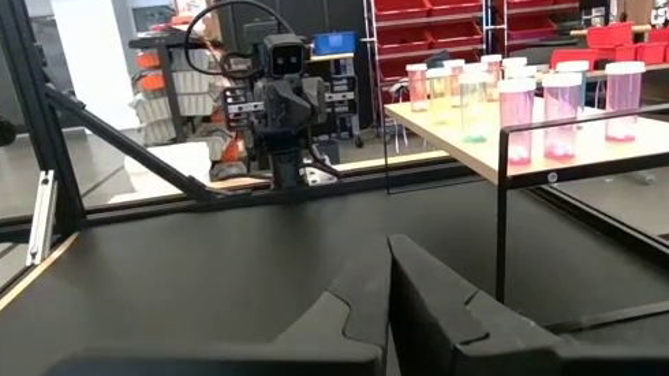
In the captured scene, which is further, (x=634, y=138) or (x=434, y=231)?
(x=434, y=231)

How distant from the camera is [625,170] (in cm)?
31.8

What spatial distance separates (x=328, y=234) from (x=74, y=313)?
1.017ft

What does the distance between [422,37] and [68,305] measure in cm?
441.6

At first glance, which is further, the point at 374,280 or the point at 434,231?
the point at 434,231

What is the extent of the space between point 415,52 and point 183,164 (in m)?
2.89

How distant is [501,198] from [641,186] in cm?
304.7

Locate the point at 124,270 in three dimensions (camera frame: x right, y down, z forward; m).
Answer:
(-0.269, 0.105, 0.572)

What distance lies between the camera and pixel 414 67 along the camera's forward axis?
58.7 cm

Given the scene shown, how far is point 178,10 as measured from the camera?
3.26m

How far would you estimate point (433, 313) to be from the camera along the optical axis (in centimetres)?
6.7

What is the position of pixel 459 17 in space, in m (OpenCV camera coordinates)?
(1.251, -1.709, 4.345)

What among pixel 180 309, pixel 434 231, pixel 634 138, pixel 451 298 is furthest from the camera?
pixel 434 231

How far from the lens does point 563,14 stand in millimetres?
4479

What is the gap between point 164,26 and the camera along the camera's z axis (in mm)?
2711

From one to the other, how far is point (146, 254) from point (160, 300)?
135 millimetres

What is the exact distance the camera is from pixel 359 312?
0.07m

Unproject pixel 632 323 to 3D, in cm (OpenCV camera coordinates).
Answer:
(24.9, 11.3, 36.5)

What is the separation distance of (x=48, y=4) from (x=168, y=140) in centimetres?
325.0

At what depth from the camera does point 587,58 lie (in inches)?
103.89

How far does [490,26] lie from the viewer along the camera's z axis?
4.43 m

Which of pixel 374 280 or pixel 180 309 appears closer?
pixel 374 280

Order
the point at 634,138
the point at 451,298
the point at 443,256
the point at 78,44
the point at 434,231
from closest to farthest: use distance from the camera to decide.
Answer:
the point at 451,298, the point at 634,138, the point at 443,256, the point at 434,231, the point at 78,44
